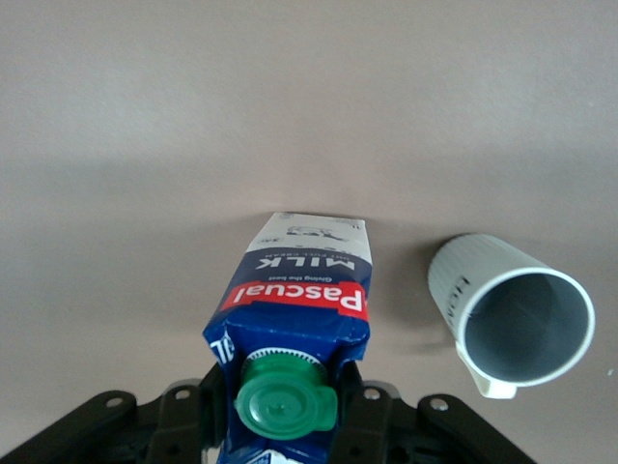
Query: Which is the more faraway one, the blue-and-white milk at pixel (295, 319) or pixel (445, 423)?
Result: The blue-and-white milk at pixel (295, 319)
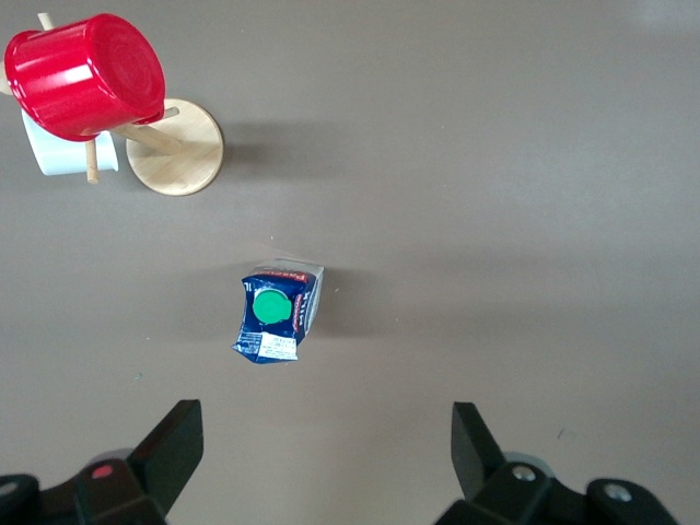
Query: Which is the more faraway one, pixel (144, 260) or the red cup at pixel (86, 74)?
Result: Pixel (144, 260)
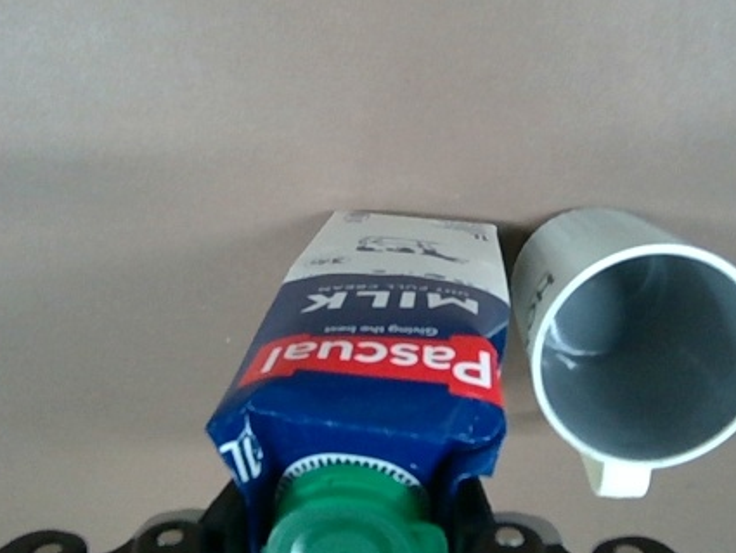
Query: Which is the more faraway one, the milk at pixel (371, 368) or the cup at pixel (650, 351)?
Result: The cup
